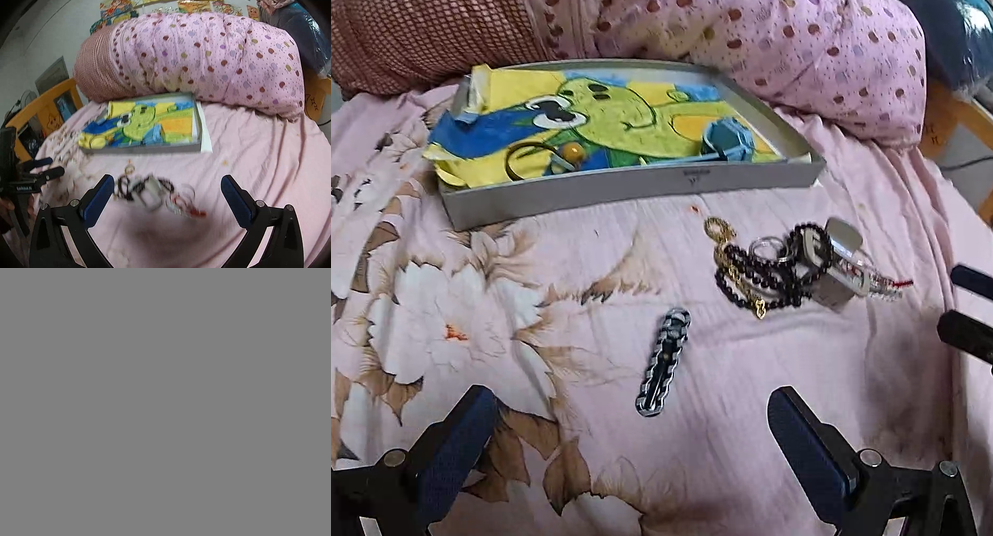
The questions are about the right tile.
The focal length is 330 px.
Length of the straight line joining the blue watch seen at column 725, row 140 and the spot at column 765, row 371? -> Approx. 8.1 inches.
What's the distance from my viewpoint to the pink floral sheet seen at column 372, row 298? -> Approx. 4.8 inches.
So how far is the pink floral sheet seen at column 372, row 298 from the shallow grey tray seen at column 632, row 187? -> Approx. 7.3 inches.
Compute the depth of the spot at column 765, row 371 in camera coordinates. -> Approx. 6.4 inches.
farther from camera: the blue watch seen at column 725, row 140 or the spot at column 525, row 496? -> The blue watch seen at column 725, row 140.
